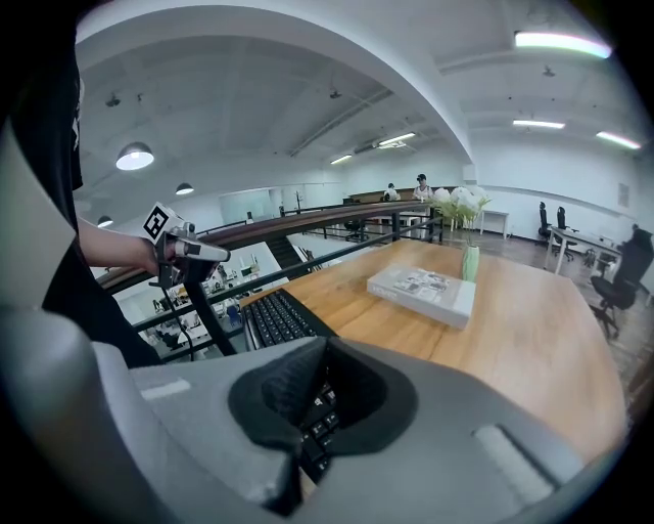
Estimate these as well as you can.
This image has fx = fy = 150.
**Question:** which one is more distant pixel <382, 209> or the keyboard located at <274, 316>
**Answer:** Pixel <382, 209>.

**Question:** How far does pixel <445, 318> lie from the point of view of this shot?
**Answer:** About 279 mm.

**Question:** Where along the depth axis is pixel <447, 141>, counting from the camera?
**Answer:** About 3472 mm.

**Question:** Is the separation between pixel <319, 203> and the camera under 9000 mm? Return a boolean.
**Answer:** True

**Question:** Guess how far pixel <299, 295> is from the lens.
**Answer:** About 473 mm.

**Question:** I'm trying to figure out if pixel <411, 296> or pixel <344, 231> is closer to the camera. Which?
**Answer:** Pixel <411, 296>.

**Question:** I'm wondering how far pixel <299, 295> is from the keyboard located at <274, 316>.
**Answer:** About 145 mm.

